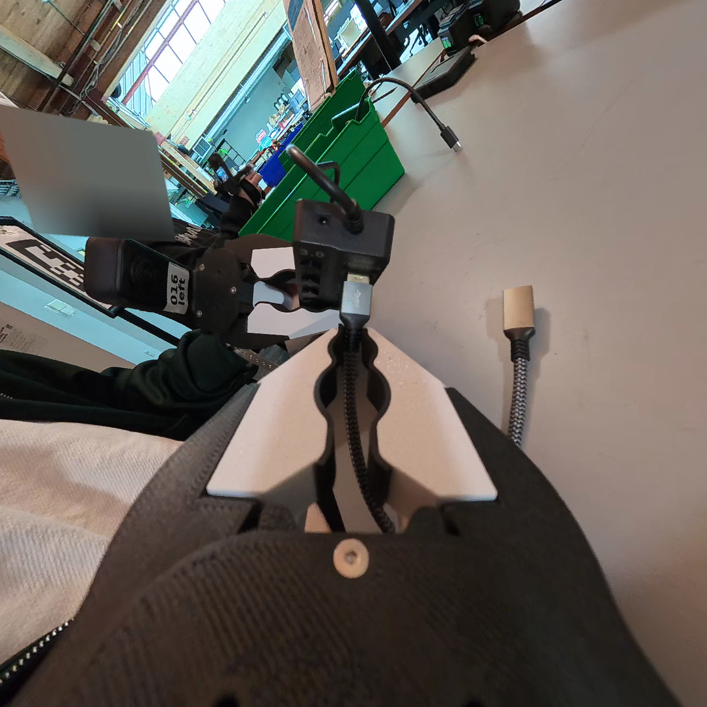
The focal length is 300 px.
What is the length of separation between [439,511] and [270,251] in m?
0.23

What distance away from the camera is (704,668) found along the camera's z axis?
8.4 centimetres

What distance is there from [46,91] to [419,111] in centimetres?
659.6

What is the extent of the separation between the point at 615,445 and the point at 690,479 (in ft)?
0.07

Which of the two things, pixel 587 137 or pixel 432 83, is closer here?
pixel 587 137

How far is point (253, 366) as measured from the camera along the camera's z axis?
0.40 meters

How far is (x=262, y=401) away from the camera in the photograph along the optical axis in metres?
0.09

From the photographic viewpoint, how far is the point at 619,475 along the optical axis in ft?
0.39

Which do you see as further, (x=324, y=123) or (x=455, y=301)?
(x=324, y=123)

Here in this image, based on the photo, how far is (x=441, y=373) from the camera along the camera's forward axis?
203 mm

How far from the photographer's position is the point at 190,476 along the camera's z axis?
0.219 feet

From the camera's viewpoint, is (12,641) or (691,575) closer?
(691,575)

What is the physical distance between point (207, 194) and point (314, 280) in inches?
104.07

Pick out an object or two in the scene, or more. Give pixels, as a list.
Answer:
- braided cable (349, 382)

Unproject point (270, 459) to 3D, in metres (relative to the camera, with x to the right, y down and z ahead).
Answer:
(-0.020, 0.025, 0.071)

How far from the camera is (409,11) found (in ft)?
6.74

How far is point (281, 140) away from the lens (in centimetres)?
342.8

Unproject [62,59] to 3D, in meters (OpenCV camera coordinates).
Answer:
(-4.038, -4.078, 4.109)
